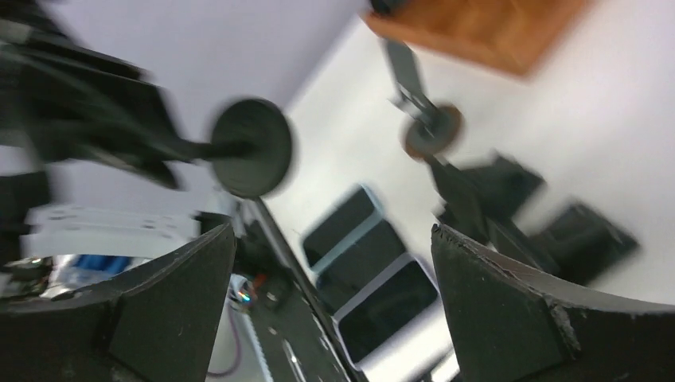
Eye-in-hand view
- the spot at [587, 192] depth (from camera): 348 millimeters
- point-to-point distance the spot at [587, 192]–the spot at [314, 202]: 392 millimeters
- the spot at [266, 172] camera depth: 362 millimeters
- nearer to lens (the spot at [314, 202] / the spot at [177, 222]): the spot at [177, 222]
